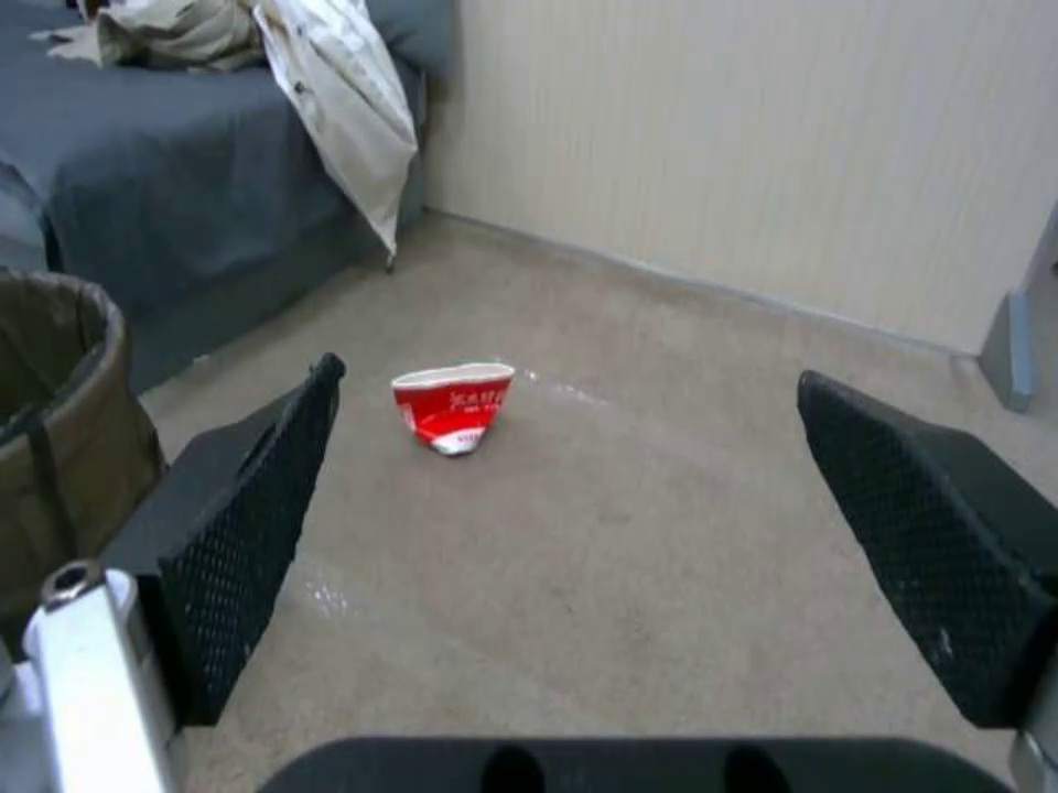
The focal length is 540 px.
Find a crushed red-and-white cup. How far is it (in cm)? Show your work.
Pixel: (453, 408)
Opposite edges: (405, 418), (502, 403)
Apparent size = √((502 - 405)² + (418 - 403)²) = 98 px
Physical size ≈ 13.2 cm
Depth = focal length × physical size / apparent size = 540 × 13.2 / 98 = 72.7 cm
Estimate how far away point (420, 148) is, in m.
1.268
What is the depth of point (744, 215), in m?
1.066
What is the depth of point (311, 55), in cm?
87.9
